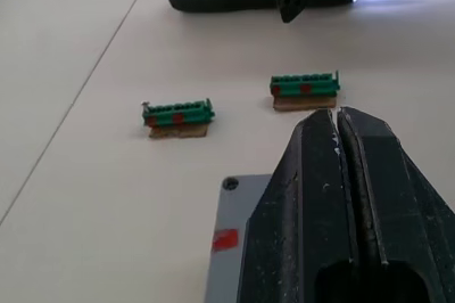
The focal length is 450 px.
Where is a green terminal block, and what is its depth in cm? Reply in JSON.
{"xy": [322, 84], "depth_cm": 28.4}
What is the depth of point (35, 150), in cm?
29.6
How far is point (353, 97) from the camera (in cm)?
29.2
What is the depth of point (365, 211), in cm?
6.3
